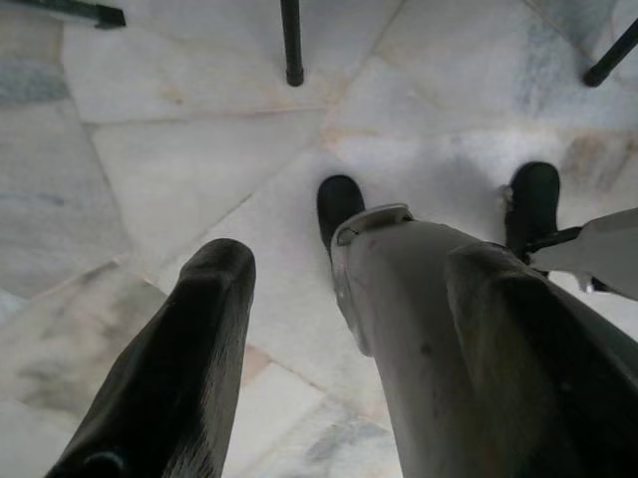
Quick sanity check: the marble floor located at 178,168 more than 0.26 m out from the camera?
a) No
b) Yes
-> b) Yes
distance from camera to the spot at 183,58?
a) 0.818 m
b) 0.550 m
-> b) 0.550 m
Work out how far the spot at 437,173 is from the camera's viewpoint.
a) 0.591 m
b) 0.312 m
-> a) 0.591 m
